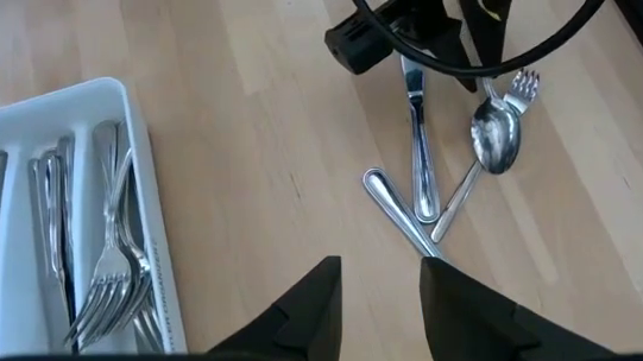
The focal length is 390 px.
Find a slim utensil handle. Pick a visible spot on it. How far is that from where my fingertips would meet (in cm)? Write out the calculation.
Where the fingertips would meet: at (381, 280), depth ≈ 10.9 cm
Slim utensil handle: at (459, 197), depth ≈ 30.5 cm
Ahead = object depth - fingertip depth = 30.5 - 10.9 = 19.6 cm
Right of the fingertips ≈ 8.0 cm
Down from the fingertips ≈ -3.1 cm
Distance = √(ahead² + right² + down²) = √(19.6² + 8.0² + (-3.1)²) = 21.4 cm
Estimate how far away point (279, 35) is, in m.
0.355
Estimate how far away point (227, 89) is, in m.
0.345
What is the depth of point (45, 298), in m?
0.300
